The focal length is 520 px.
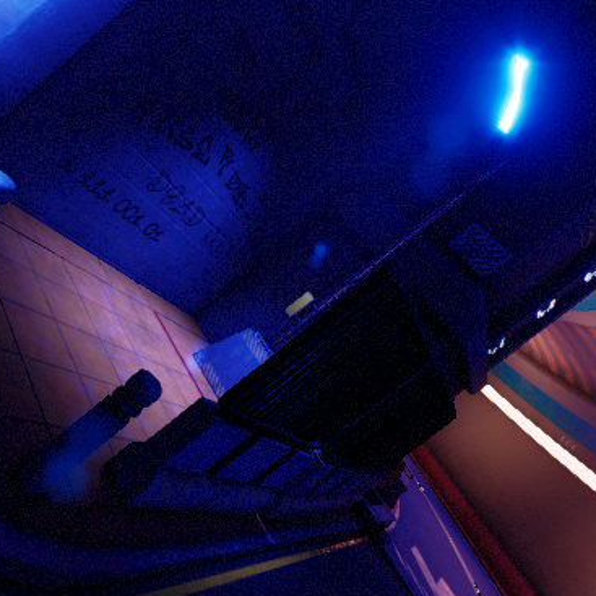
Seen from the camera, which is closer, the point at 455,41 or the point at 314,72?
the point at 314,72

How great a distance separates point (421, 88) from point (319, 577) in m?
7.89

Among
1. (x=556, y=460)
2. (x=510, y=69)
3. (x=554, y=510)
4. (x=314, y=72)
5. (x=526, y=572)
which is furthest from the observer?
(x=556, y=460)

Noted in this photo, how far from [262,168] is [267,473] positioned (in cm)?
479

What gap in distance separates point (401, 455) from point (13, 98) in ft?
29.7

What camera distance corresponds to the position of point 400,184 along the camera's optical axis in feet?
33.8

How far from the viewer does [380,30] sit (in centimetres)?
761

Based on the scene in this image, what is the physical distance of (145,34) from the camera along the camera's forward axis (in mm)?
5675

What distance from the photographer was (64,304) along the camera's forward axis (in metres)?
5.53

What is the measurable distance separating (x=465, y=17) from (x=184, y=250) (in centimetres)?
584

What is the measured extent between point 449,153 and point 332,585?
7.77 meters

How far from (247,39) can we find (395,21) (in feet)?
8.17

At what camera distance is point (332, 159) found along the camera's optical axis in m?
9.11

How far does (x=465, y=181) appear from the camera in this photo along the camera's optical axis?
9886 millimetres

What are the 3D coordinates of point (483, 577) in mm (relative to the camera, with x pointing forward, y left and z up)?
(25665, -8817, -13470)

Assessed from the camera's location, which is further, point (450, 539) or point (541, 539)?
point (541, 539)

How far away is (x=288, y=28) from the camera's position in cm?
669

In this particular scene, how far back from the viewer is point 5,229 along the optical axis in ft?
18.1

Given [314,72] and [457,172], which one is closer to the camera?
[314,72]

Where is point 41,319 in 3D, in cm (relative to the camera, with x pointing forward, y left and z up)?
(487, 249, -20)

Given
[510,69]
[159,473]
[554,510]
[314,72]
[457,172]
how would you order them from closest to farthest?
1. [159,473]
2. [510,69]
3. [314,72]
4. [457,172]
5. [554,510]

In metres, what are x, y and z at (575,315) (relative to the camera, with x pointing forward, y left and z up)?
(23.79, -12.15, -0.79)

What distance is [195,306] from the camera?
9.97 meters
